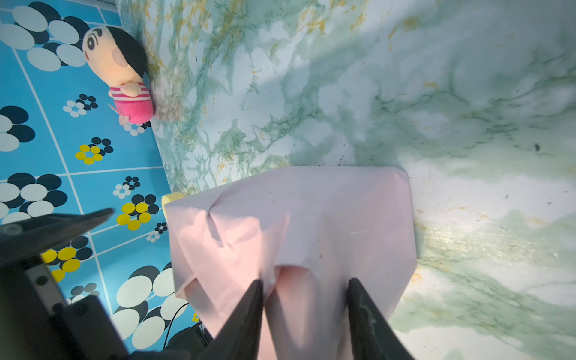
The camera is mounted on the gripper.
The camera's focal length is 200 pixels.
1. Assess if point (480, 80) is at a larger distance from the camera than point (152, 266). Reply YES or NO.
NO
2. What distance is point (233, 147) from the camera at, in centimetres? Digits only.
31.4
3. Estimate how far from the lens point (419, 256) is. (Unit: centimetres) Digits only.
17.2
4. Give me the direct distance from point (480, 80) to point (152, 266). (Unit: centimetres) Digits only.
78.7
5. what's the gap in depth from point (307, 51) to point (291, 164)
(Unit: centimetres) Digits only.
4.8
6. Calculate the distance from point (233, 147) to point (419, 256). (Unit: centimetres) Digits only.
27.2
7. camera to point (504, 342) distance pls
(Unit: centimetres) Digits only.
14.8
